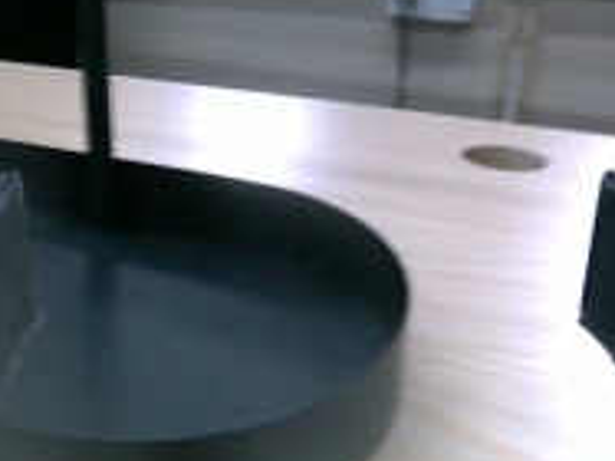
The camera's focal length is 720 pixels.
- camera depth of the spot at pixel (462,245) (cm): 32.8
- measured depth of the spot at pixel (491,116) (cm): 139.6
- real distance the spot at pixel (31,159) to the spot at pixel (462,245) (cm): 20.2
